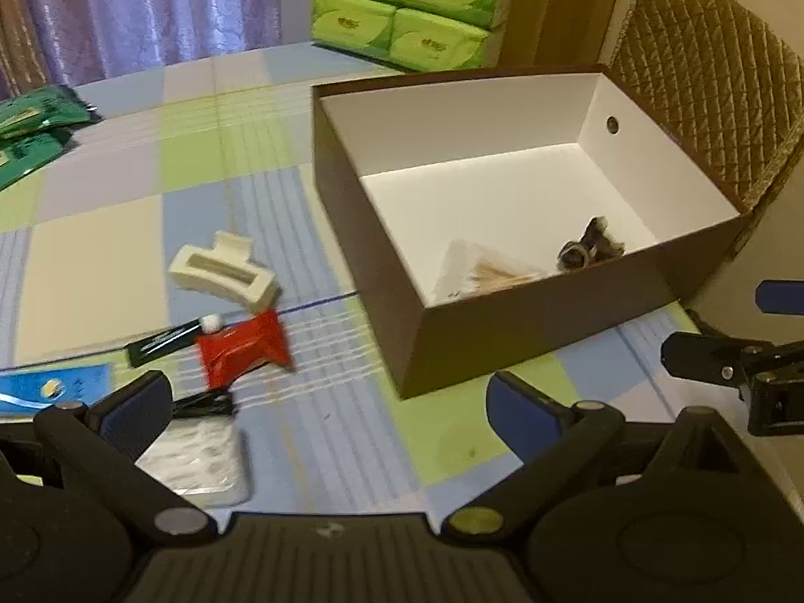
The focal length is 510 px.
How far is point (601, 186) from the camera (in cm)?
52.0
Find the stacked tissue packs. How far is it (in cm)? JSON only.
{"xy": [414, 0], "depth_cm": 59.3}
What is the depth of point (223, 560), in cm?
5.3
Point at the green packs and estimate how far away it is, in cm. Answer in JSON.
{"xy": [1, 155], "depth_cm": 50.7}
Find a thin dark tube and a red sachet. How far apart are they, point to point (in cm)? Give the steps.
Thin dark tube: at (170, 342), depth ≈ 38.5 cm
Red sachet: at (245, 348), depth ≈ 36.1 cm
Difference across the image ≈ 6.5 cm
Depth difference = 38.5 − 36.1 = 2.4 cm
Straight-line distance = √(difference across the image² + depth difference²) = √(6.5² + 2.4²) = 6.9 cm
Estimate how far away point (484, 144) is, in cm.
52.8
